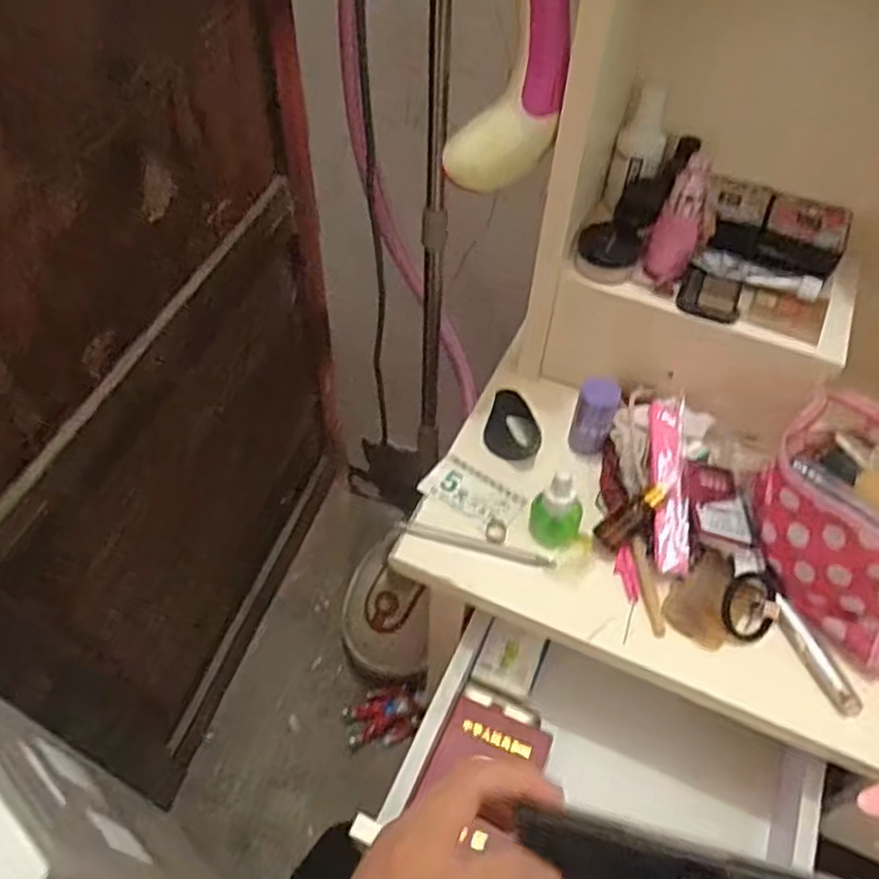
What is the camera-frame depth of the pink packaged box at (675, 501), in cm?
61.4
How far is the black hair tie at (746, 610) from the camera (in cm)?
57.3
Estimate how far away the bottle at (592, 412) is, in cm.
66.0
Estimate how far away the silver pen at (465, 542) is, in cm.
61.5
